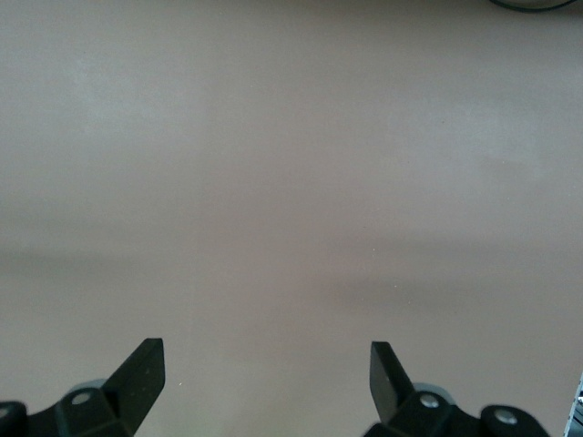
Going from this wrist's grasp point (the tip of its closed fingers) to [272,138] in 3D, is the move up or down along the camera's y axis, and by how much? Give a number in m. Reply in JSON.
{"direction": "up", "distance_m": 0.190}

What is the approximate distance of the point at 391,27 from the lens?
54.4cm

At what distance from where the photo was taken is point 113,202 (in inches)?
22.50

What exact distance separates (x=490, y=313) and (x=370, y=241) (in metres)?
0.27

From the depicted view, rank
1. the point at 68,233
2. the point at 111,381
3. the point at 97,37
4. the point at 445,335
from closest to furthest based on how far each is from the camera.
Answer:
the point at 111,381 → the point at 97,37 → the point at 68,233 → the point at 445,335

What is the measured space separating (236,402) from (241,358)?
0.305 ft

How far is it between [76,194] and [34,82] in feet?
0.58

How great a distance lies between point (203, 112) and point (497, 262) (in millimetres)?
570

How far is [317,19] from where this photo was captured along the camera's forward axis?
53.7 centimetres

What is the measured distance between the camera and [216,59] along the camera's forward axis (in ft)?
1.77

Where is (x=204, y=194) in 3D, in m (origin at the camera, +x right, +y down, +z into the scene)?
(-0.146, -0.042, 0.577)

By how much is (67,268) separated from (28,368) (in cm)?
20.3

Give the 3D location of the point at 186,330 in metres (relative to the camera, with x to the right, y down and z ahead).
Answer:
(-0.190, 0.196, 0.620)

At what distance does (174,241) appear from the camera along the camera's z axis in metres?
0.59

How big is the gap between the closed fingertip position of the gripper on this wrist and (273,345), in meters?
0.50

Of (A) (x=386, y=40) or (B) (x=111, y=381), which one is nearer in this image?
(B) (x=111, y=381)

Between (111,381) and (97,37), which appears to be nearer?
(111,381)

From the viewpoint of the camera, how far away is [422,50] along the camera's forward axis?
1.817 feet

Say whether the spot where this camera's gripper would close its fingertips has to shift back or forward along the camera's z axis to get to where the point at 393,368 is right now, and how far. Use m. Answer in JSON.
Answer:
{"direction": "back", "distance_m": 0.041}

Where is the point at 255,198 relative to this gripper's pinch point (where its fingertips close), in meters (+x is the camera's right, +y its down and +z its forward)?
(-0.052, -0.094, 0.419)

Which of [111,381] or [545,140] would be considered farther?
[545,140]

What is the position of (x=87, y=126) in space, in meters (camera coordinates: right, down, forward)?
(-0.322, -0.147, 0.547)

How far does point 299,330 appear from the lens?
63.2 cm

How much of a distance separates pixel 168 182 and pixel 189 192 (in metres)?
0.04

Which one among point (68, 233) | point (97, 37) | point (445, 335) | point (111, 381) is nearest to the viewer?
point (111, 381)

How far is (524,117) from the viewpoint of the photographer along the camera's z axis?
1.913 feet

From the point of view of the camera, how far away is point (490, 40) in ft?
1.82
